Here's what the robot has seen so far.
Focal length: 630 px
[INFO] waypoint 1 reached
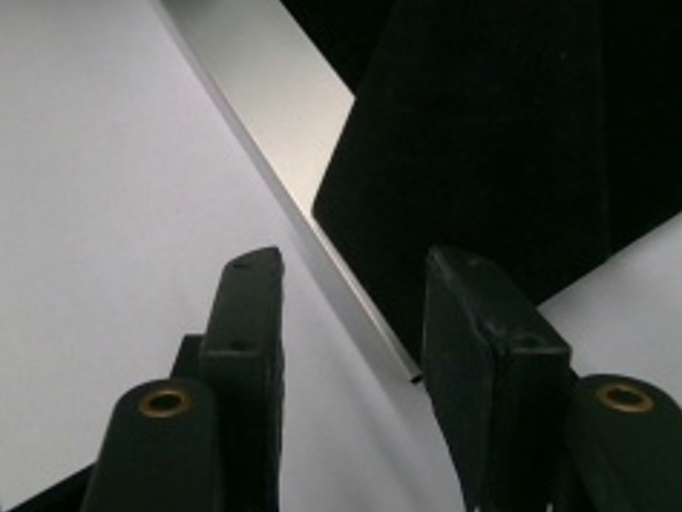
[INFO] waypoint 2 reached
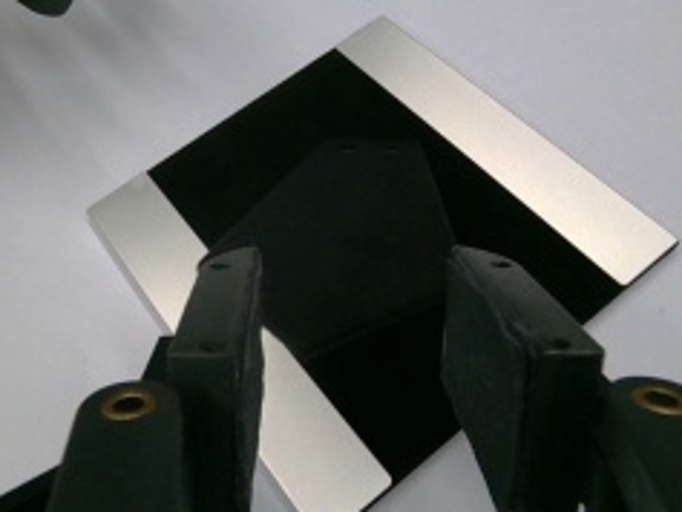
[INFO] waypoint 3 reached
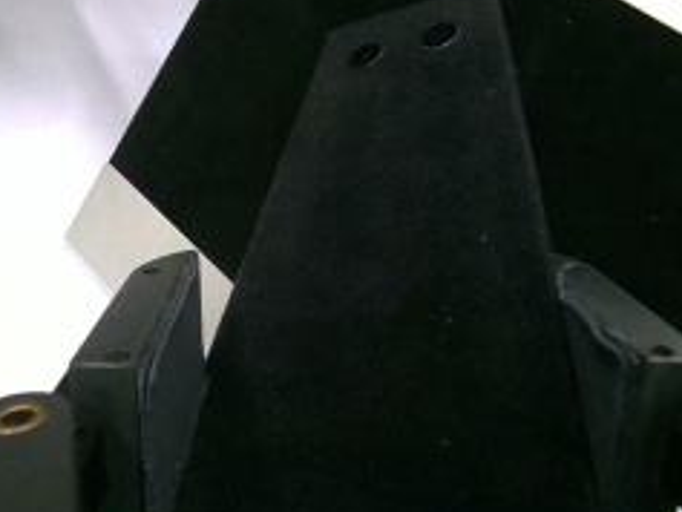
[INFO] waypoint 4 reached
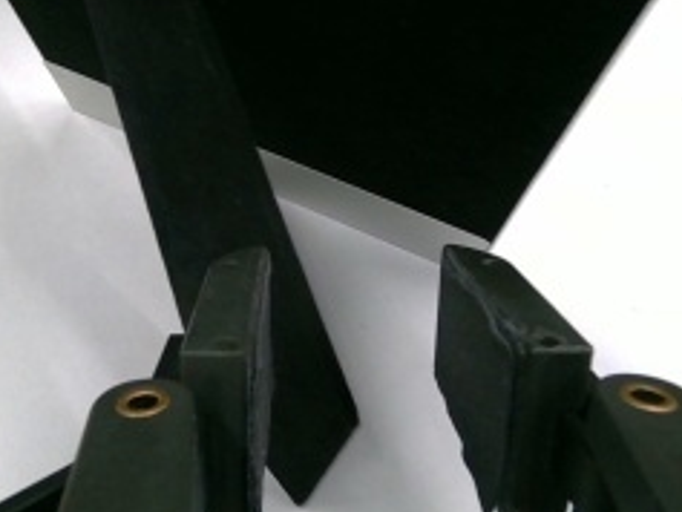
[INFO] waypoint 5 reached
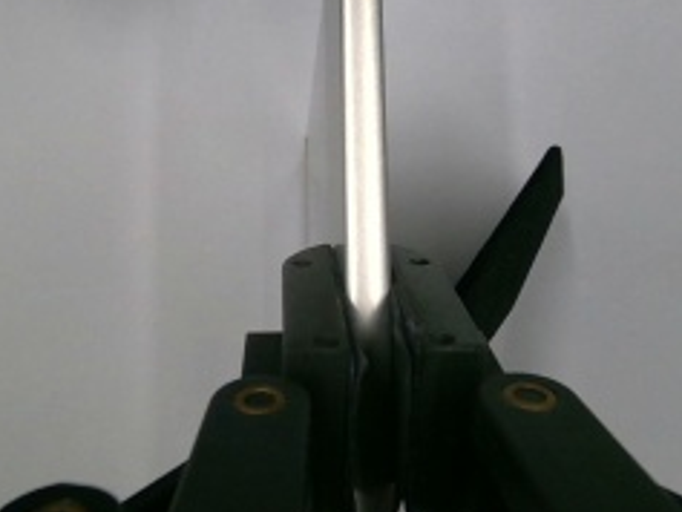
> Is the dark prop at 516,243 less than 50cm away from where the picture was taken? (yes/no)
yes
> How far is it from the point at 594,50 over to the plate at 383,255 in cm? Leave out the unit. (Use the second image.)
13.3
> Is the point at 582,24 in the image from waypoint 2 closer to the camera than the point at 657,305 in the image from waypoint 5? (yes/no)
no
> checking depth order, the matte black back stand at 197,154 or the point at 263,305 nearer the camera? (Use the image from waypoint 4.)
point at 263,305
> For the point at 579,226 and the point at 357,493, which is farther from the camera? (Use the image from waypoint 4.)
point at 579,226
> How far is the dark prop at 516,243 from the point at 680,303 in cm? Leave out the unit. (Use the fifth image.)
6.7
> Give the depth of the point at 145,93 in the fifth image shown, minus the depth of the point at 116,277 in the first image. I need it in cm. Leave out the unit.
8.7
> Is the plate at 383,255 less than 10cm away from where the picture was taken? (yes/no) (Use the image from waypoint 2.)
no
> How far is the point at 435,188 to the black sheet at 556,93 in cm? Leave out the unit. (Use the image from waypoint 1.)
4.0
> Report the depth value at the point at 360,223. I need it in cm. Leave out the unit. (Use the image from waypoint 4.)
20.5
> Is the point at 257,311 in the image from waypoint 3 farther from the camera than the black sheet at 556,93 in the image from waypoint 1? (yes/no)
no
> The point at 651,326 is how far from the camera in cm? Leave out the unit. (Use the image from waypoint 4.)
20.6
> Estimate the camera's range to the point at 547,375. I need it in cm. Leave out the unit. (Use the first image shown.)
7.2
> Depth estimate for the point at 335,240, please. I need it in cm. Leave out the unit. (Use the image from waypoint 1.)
15.7
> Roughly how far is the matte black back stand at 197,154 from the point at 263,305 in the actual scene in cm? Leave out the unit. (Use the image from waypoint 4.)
5.3
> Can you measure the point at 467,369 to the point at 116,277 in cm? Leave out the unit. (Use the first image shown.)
11.0
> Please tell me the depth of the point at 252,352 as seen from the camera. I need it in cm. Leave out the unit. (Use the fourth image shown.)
7.2
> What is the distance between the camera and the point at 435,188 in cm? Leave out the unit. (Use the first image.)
15.7
